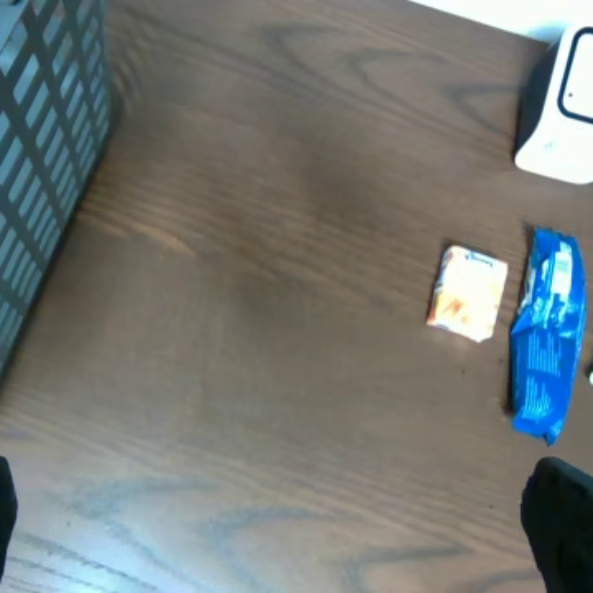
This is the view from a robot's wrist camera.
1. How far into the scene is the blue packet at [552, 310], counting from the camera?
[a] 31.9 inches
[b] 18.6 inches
[b] 18.6 inches
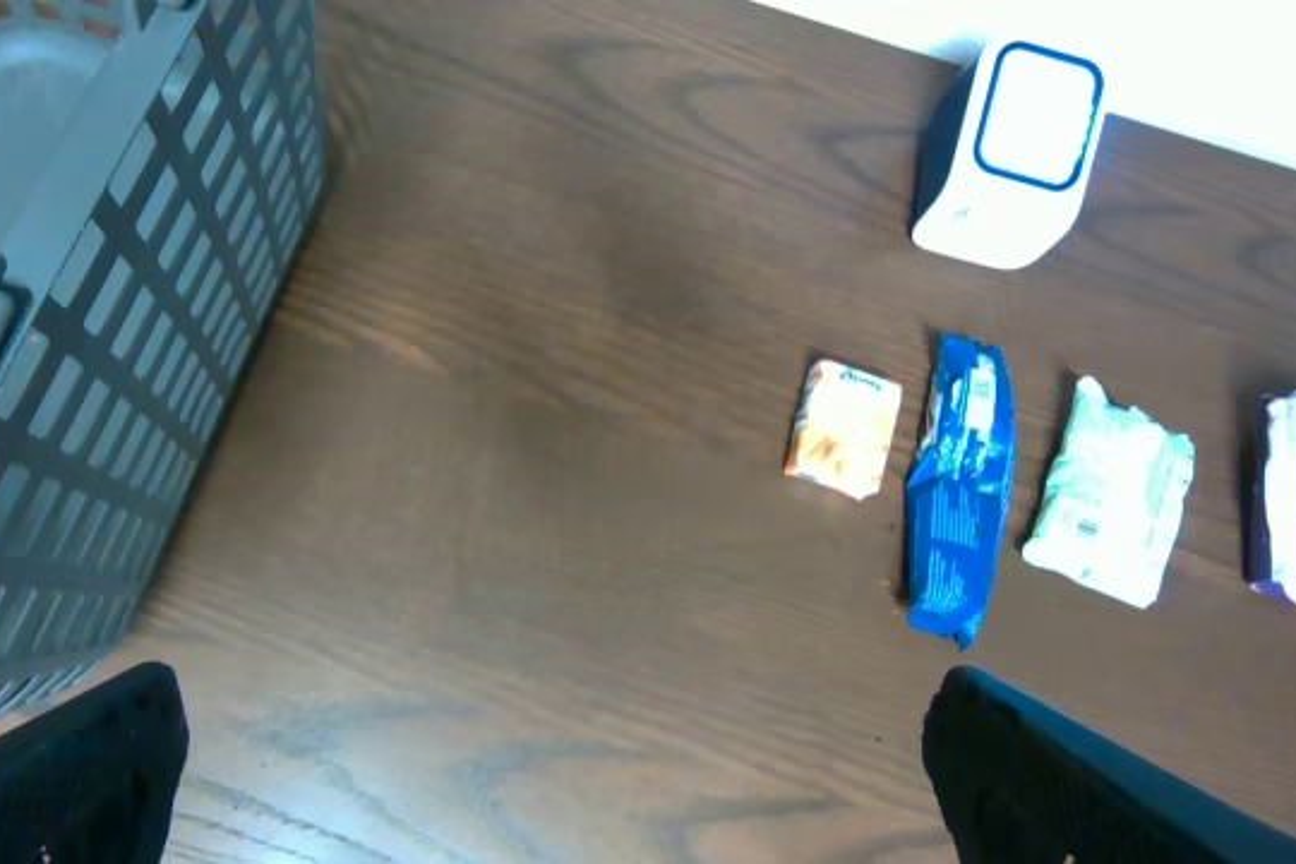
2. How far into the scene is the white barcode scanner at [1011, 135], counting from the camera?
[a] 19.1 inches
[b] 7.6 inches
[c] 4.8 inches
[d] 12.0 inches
[a] 19.1 inches
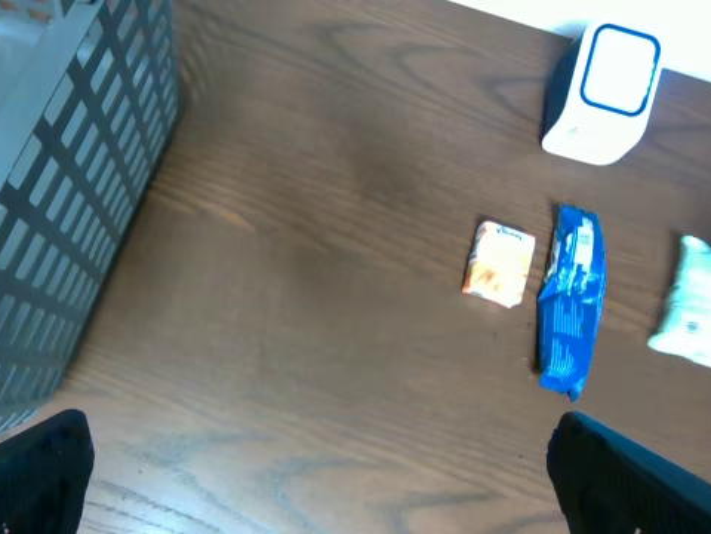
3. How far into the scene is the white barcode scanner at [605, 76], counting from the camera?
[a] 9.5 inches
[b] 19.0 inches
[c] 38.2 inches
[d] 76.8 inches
[b] 19.0 inches
